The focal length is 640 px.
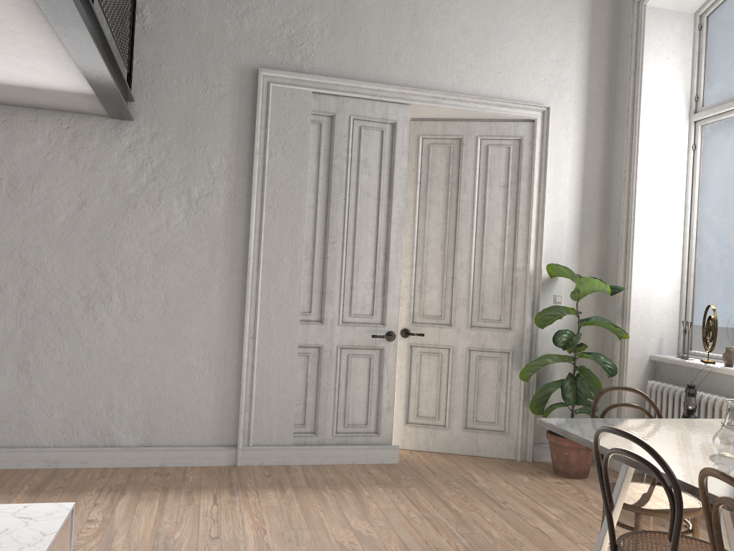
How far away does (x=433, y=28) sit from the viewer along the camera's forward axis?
504cm

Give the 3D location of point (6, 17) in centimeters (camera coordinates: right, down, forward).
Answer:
(-159, -116, 279)

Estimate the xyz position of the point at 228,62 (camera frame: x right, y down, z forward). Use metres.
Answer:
(-1.02, -1.60, 4.66)

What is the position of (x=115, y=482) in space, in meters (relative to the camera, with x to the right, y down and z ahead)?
(-1.64, 1.32, 4.15)

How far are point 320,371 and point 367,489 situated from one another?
3.23 feet

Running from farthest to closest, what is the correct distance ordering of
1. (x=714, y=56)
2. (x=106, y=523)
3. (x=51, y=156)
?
(x=714, y=56), (x=51, y=156), (x=106, y=523)

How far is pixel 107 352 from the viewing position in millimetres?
4481

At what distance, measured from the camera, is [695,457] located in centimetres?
245

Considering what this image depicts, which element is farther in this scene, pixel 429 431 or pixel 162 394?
pixel 429 431

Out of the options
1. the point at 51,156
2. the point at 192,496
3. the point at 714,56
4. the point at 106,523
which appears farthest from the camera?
the point at 714,56

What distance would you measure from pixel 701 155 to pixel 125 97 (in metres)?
4.41

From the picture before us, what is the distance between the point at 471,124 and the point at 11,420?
163 inches

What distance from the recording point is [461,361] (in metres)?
5.33

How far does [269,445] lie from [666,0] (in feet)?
15.3

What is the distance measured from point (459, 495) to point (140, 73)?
3.68 m

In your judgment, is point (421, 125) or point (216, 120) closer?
point (216, 120)

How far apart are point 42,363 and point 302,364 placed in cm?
181

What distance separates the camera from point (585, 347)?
202 inches

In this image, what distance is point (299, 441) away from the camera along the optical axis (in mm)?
4826

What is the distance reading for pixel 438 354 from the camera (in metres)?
5.37

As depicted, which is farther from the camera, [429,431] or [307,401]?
[429,431]

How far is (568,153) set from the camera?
5327mm

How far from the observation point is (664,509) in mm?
2831
